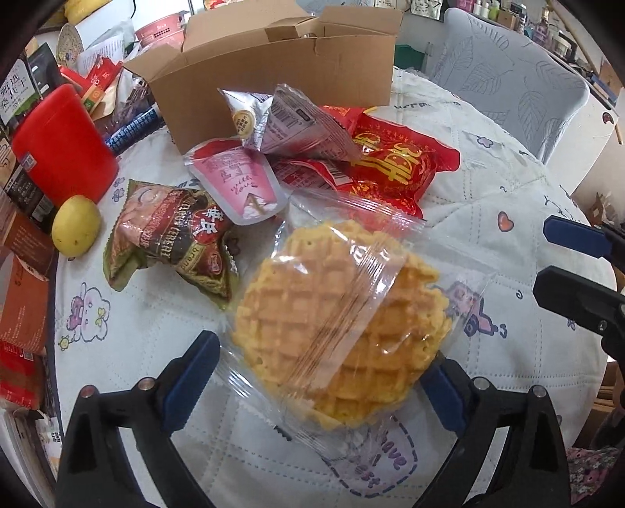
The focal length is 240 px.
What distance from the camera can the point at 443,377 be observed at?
71 millimetres

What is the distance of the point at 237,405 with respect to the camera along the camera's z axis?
99 mm

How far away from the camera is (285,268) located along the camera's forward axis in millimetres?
96

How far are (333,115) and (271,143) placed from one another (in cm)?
5.5

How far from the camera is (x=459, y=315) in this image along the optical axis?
11.2cm

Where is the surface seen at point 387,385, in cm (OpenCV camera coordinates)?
(2.8, 4.4, 7.6)

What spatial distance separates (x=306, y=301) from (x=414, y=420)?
81 millimetres

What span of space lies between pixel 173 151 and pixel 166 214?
0.491ft

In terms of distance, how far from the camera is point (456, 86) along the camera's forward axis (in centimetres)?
41.4

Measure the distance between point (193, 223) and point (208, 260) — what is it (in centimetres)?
2.1

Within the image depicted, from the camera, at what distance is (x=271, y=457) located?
8.6cm

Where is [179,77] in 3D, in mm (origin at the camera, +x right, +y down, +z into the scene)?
(-106, -150, 126)

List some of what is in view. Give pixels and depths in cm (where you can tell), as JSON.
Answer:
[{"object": "red canister", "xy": [58, 144]}, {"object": "pink pouch", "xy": [238, 183], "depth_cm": 12.5}, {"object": "dark brown snack bag", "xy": [175, 242], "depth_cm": 10.0}, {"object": "yellow fruit", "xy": [76, 226]}, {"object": "open cardboard box", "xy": [273, 70], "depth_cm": 14.9}, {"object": "silver packet", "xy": [281, 121], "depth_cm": 11.4}]

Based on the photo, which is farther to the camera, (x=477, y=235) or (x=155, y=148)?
(x=155, y=148)

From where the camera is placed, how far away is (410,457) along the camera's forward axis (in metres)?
0.081

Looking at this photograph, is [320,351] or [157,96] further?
[157,96]

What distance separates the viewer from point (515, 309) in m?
0.109

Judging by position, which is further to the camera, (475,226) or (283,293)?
(475,226)
